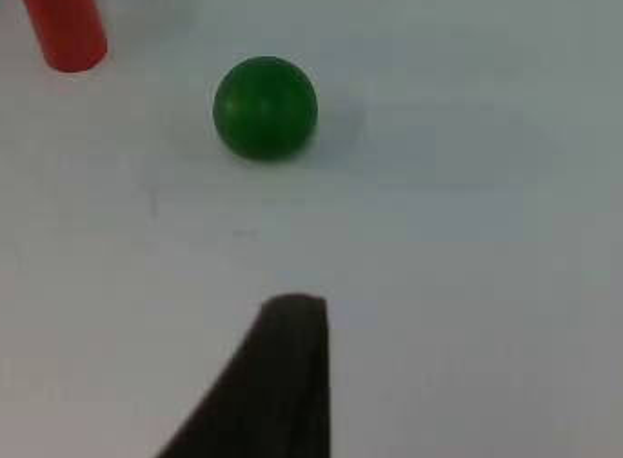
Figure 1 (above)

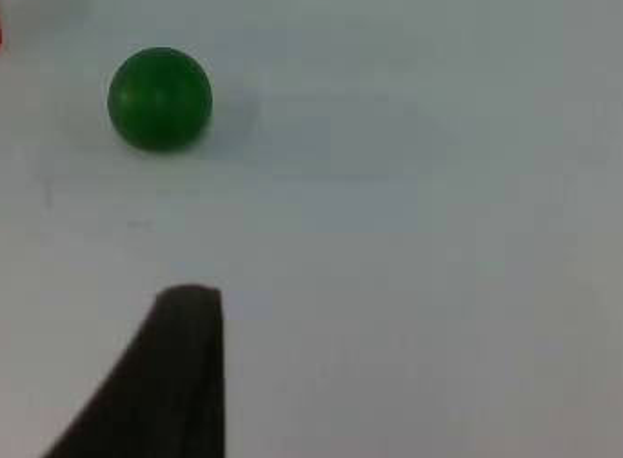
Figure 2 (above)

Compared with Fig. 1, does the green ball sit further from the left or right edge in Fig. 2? Right
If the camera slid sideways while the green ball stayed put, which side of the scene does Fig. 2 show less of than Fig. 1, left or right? Left
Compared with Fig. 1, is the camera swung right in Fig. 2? Yes
